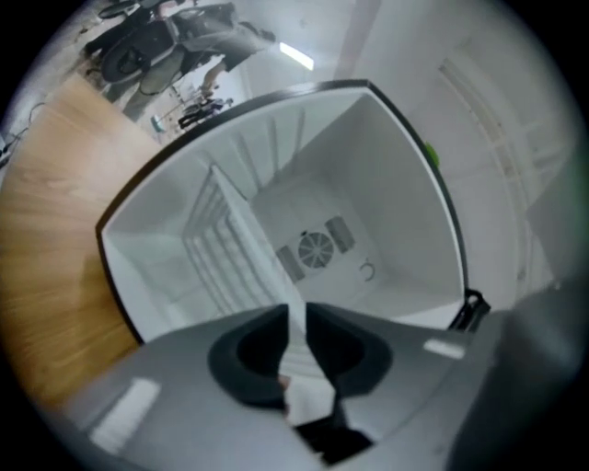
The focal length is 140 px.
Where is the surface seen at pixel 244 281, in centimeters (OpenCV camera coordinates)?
(-11.2, 10.1, 28.8)

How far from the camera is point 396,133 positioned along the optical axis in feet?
0.433

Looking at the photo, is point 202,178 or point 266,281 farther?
point 266,281

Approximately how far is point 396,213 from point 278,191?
234 mm

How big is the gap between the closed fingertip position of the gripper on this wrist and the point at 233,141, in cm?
17.0

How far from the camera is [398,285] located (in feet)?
0.841

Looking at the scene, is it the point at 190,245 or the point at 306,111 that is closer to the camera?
the point at 306,111

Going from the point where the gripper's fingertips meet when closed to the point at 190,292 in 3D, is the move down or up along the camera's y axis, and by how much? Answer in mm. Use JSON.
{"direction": "down", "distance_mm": 45}

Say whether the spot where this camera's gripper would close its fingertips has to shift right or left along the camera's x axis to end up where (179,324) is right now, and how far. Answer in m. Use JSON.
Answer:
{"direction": "left", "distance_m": 0.169}

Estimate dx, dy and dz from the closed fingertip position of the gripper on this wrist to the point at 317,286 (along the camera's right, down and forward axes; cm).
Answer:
(4.3, 6.3, 19.3)

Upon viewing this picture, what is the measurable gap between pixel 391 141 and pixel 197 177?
251 mm

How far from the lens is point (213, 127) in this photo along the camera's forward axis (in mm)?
104

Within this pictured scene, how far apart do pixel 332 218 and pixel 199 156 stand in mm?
274

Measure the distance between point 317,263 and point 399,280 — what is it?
0.194 m

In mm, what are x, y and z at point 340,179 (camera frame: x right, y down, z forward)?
(98, -122, 284)

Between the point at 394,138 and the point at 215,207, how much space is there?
296mm

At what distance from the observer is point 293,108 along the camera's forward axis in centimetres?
11.8

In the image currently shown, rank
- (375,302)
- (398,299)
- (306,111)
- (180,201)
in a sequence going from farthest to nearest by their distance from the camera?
(375,302)
(398,299)
(180,201)
(306,111)

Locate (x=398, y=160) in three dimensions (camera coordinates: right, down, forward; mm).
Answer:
(141, -103, 151)

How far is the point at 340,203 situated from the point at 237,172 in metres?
0.234

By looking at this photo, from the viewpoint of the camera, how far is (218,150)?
0.122 metres

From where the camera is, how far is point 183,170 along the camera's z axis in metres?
0.115

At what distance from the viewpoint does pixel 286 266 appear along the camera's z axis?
29.8cm

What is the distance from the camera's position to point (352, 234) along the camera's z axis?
0.315 meters

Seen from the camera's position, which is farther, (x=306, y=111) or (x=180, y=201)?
(x=180, y=201)

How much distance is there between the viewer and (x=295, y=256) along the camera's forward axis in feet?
0.984

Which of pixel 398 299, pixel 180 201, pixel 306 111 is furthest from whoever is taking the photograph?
pixel 398 299
